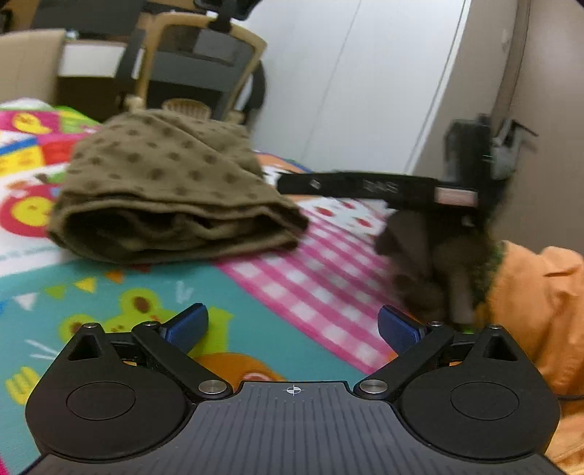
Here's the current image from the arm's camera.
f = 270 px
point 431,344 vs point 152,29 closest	Point 431,344.
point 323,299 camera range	21.9 cm.
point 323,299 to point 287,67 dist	106.7 cm.
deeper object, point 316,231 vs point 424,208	Point 316,231.
